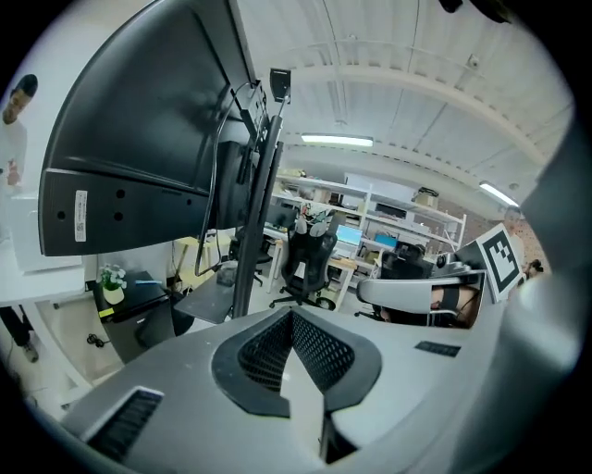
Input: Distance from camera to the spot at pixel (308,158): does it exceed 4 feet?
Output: yes
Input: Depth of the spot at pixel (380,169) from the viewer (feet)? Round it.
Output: The spot at pixel (380,169) sits about 9 feet away.
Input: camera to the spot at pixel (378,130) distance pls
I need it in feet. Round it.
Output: That's 6 feet.
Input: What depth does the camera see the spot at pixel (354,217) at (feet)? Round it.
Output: Approximately 8 feet.
